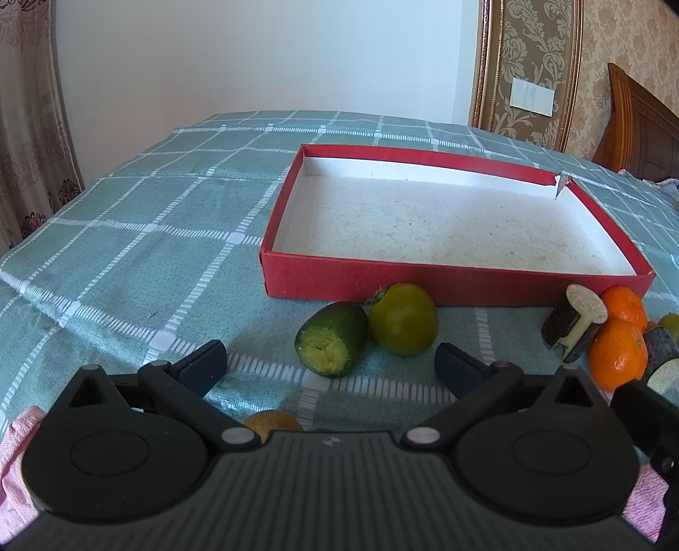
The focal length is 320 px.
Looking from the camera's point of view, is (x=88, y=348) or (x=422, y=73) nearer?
(x=88, y=348)

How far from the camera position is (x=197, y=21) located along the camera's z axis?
57.8cm

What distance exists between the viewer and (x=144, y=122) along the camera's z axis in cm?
72.2

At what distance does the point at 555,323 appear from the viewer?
14.9cm

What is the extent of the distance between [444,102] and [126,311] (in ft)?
3.007

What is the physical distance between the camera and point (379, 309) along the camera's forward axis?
0.148 metres

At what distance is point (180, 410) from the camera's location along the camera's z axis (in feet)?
0.225

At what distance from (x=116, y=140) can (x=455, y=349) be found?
1.019 m

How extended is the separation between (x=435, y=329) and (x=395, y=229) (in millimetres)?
113

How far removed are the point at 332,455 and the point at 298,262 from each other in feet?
0.374

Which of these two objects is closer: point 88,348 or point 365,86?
point 88,348

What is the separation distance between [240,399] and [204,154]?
360mm

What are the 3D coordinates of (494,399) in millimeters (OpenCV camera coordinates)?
(44, 35, 72)

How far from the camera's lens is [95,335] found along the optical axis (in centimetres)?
15.3

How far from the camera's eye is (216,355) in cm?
13.0

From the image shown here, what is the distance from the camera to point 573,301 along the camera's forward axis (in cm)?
13.9

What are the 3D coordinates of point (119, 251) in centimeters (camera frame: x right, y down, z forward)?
(-17.6, -1.4, 22.0)

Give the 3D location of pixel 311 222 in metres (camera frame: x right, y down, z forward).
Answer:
(-0.015, -0.036, 0.247)

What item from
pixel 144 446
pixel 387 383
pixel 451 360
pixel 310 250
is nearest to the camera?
pixel 144 446

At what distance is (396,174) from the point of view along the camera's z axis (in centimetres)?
31.2

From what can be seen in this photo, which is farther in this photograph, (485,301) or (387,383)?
(485,301)

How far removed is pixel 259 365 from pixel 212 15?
864mm

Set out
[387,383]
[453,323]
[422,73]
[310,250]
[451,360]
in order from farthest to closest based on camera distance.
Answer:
[422,73], [310,250], [453,323], [387,383], [451,360]
